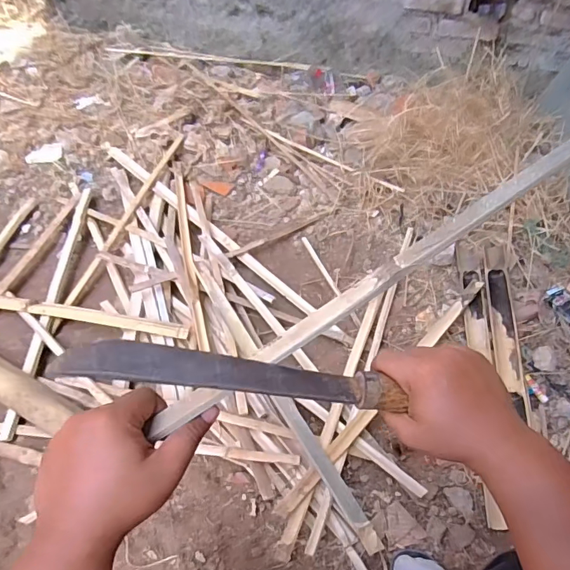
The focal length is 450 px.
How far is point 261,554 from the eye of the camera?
73.6 cm

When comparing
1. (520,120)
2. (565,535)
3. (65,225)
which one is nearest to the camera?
(565,535)

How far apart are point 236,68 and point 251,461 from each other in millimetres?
1615

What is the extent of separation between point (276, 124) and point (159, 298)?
790mm

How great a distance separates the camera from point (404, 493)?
2.610ft

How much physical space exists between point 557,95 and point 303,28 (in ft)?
3.186

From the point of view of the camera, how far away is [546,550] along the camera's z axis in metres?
0.269

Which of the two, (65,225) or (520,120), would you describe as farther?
(520,120)

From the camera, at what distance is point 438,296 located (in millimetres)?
1146

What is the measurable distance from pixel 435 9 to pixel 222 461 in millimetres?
1703

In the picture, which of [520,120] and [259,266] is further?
[520,120]

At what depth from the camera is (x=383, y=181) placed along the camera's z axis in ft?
4.630

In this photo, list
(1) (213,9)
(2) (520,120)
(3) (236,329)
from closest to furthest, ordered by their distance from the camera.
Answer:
(3) (236,329), (2) (520,120), (1) (213,9)

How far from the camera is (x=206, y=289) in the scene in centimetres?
108.6

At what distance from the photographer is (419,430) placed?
1.103ft

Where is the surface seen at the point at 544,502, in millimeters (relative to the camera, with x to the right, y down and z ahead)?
(183, 153, 276)

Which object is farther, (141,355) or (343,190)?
(343,190)

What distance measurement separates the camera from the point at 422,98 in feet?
4.605

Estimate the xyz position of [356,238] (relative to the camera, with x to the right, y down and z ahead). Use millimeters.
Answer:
(209, -122, 1308)

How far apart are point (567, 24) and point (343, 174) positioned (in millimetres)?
1009

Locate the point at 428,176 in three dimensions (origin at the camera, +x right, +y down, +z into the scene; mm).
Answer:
(438, -318, 1382)

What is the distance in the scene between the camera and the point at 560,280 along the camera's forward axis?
1096mm

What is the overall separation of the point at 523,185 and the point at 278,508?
2.088ft
